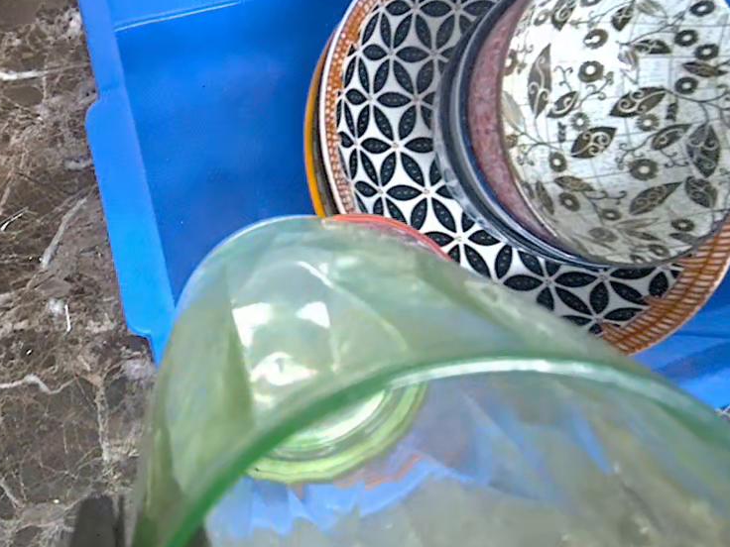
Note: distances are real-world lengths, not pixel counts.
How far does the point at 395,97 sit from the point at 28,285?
212 millimetres

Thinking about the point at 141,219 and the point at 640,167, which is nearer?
the point at 141,219

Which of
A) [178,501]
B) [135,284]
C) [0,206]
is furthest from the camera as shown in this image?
[0,206]

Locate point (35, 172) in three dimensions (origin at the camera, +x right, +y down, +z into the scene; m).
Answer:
(-0.171, -0.047, 0.322)

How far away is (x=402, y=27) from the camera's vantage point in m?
0.359

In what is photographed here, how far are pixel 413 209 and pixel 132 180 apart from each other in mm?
158

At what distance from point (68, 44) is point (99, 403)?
0.598 ft

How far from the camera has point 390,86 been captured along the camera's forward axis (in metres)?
0.361

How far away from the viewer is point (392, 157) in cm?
36.0

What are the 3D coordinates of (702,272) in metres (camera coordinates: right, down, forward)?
(0.143, -0.005, 0.377)

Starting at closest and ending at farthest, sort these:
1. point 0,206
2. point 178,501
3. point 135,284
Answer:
point 178,501 → point 135,284 → point 0,206

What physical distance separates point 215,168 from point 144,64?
0.067m

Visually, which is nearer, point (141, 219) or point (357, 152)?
point (141, 219)

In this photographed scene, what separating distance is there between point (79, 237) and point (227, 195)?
82mm

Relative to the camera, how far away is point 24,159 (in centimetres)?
31.9

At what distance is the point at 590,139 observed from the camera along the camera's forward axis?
34.9 centimetres

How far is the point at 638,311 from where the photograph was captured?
37.3cm

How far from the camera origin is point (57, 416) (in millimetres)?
322

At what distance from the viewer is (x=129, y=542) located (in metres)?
0.084

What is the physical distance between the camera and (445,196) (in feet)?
1.210

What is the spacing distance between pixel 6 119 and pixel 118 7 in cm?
8.4

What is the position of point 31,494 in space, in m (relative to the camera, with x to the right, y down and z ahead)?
(-0.162, 0.105, 0.316)

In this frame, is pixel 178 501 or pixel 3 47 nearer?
pixel 178 501
